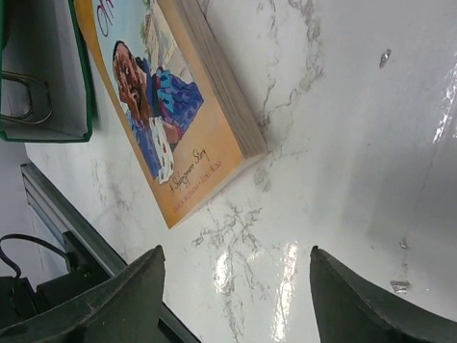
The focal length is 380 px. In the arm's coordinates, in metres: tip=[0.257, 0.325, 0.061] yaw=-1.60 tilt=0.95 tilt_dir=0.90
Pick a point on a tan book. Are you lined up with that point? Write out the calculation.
Tan book: pixel (192, 132)
Spot straight below the gripper: (314, 224)
Offset right in the image: about -0.075 m
Offset up in the image: about 0.036 m
Image right, in the arm's axes = (cos(yaw), sin(yaw)) = (cos(-1.60), sin(-1.60)) = (-0.029, -1.000)
Image up, in the arm's axes = (-sin(yaw), cos(yaw)) = (1.000, -0.029)
Move = offset right * image right + offset up * image up = -0.075 * (-0.029, -1.000) + 0.036 * (1.000, -0.029) = (0.038, 0.074) m
New position = tip + move = (0.257, 0.325) + (0.038, 0.074) = (0.295, 0.399) m
Distance to move = sqrt(0.038^2 + 0.074^2) = 0.083 m
Lined up (within 0.02 m)? 0.083 >= 0.02, so no
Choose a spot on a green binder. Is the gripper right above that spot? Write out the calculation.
Green binder: pixel (22, 86)
Spot straight below the gripper: (314, 224)
Offset right in the image: about -0.438 m
Offset up in the image: about 0.050 m
Image right, in the arm's axes = (cos(yaw), sin(yaw)) = (cos(-1.60), sin(-1.60)) = (-0.029, -1.000)
Image up, in the arm's axes = (-sin(yaw), cos(yaw)) = (1.000, -0.029)
Move = offset right * image right + offset up * image up = -0.438 * (-0.029, -1.000) + 0.050 * (1.000, -0.029) = (0.063, 0.437) m
New position = tip + move = (0.257, 0.325) + (0.063, 0.437) = (0.320, 0.762) m
Distance to move = sqrt(0.063^2 + 0.437^2) = 0.442 m
Lined up (within 0.02 m)? 0.442 >= 0.02, so no
